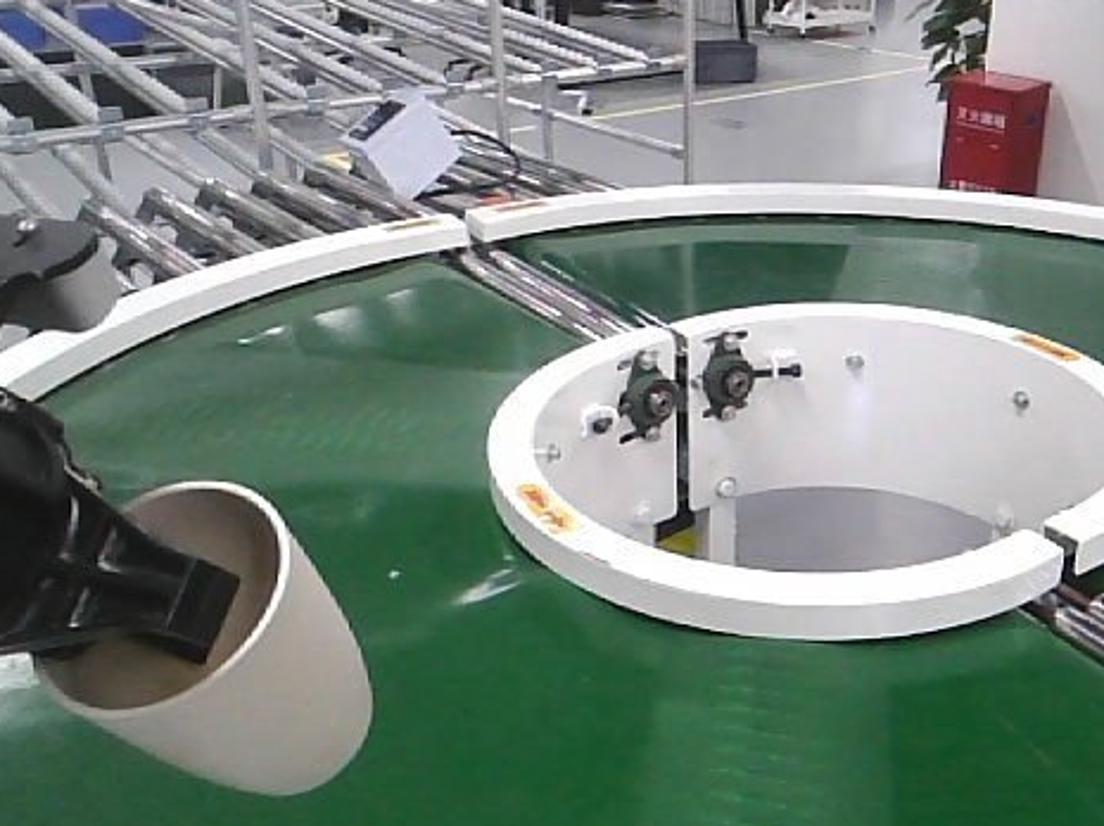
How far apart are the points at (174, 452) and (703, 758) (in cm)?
67.8
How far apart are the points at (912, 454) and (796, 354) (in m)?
0.188
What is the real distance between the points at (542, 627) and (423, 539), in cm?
17.5
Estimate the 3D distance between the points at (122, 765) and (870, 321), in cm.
89.8
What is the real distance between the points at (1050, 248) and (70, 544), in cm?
163.1
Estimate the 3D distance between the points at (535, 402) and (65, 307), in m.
0.818
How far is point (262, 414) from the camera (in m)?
1.221
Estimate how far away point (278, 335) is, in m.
1.415
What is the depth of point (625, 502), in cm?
133.0
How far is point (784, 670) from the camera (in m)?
0.825
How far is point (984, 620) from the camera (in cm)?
86.8
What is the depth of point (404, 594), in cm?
93.4
